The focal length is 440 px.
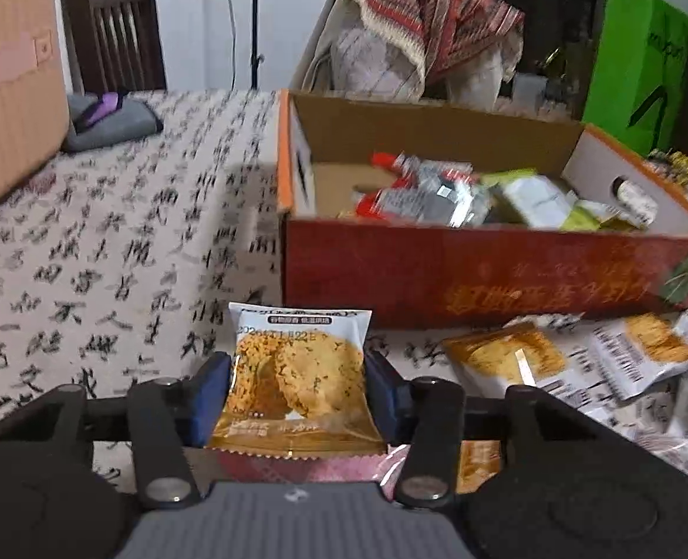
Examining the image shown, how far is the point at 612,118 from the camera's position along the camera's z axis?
0.56 meters

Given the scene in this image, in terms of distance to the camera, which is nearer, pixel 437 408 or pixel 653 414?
pixel 437 408

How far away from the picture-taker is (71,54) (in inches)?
23.67

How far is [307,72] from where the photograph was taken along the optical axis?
1.12 m

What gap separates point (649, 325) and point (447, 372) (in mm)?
152

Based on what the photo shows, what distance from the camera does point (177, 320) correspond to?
0.23 m

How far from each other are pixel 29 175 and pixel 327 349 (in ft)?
1.26

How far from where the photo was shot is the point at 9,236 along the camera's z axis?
0.27 m

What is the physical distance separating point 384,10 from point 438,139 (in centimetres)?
81.6

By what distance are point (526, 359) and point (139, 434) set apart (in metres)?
0.19

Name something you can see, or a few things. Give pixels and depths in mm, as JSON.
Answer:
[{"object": "cracker packet", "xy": [298, 380], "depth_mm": 143}]

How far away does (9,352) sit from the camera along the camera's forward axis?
0.614 feet

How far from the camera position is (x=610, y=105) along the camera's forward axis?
22.00 inches

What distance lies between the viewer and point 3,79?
257 mm

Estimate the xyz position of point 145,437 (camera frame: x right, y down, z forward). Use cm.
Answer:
(-3.7, 3.1, 7.4)

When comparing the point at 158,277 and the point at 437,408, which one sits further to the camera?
the point at 158,277

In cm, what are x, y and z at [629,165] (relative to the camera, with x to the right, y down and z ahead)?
(27.8, -10.3, 34.8)

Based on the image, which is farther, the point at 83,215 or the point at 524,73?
the point at 524,73
